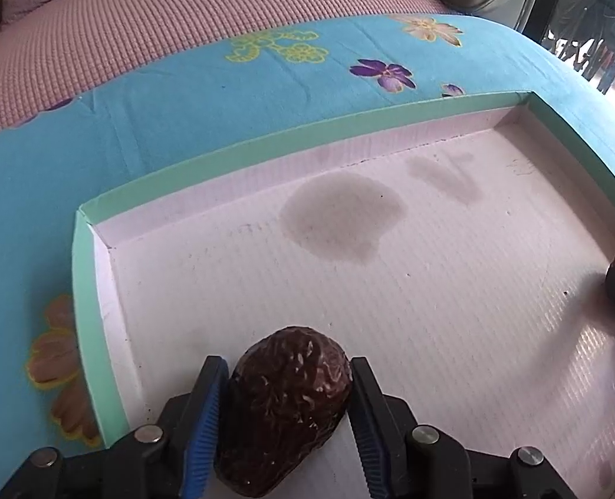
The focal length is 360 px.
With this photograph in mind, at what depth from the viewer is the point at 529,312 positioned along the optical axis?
147 millimetres

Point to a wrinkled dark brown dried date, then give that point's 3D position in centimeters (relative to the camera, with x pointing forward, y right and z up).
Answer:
(282,422), at (9.2, -0.6, -4.8)

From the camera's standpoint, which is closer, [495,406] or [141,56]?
[495,406]

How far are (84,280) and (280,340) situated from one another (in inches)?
2.99

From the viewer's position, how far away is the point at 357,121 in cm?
16.9

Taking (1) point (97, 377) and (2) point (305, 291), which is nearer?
(1) point (97, 377)

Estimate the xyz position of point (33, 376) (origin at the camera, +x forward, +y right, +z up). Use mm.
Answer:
(117, -118, -54)

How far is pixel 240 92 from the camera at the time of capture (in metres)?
0.219

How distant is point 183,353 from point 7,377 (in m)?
0.091

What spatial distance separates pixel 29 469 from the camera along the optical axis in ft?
0.167

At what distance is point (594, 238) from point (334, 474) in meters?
0.206

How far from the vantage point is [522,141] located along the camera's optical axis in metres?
0.218

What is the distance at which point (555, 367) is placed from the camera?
0.437 ft

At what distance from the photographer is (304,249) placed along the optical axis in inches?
6.16

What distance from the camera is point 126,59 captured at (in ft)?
0.890

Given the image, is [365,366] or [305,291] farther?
[305,291]

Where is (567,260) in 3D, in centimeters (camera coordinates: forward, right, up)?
(16.6, 14.7, -0.4)

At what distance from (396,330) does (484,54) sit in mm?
311
